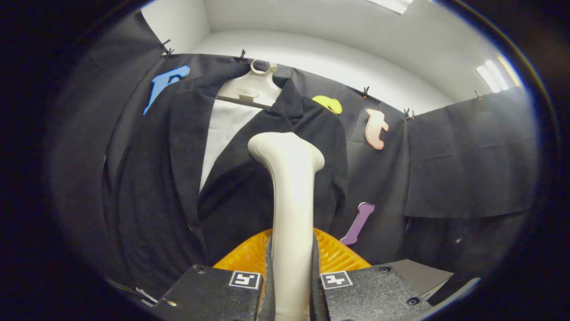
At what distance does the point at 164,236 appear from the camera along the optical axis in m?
0.174

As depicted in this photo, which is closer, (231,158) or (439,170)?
(231,158)

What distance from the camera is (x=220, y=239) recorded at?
18.7 cm

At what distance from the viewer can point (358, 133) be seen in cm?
80.3

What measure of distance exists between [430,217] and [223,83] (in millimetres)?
1115

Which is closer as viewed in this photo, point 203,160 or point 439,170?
point 203,160

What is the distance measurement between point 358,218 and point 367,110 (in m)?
0.678

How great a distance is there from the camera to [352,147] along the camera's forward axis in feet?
2.583

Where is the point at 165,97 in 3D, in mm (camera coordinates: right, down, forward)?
(-226, -138, 236)

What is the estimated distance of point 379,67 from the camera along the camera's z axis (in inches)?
47.61

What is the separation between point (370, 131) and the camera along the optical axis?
0.802m

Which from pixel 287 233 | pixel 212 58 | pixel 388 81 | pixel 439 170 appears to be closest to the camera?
pixel 287 233

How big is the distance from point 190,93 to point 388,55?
1982 millimetres

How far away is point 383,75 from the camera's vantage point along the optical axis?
1176 millimetres

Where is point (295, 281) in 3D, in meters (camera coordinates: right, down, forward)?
(0.005, 0.083, 0.076)

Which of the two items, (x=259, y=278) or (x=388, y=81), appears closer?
(x=259, y=278)

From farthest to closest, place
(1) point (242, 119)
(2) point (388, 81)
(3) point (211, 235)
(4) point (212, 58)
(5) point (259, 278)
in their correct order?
(2) point (388, 81), (4) point (212, 58), (1) point (242, 119), (3) point (211, 235), (5) point (259, 278)

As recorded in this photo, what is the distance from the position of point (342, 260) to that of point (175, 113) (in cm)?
30.1

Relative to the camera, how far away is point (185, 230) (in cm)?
18.3

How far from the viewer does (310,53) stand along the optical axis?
1158 mm

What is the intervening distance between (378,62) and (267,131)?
1.774 m

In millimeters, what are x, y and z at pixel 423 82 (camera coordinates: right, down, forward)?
(1570, -1071, 1239)

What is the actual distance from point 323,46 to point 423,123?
3.840ft
